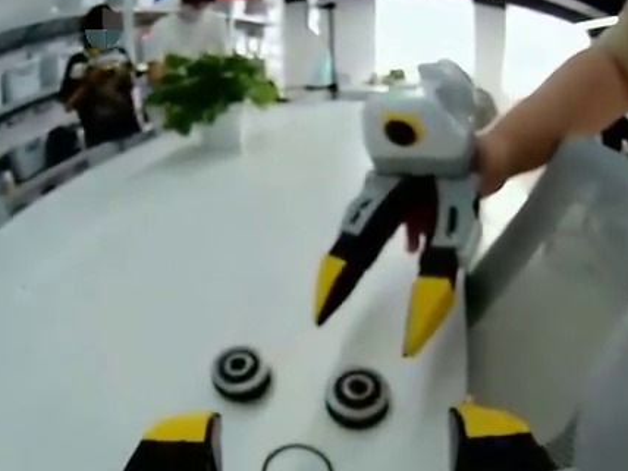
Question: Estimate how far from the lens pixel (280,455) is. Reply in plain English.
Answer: Looks like 160mm.

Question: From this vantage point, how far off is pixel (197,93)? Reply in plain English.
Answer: 715mm from the camera.

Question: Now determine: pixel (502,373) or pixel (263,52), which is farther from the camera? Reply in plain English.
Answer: Pixel (263,52), by depth.

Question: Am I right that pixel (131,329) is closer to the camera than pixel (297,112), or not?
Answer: Yes

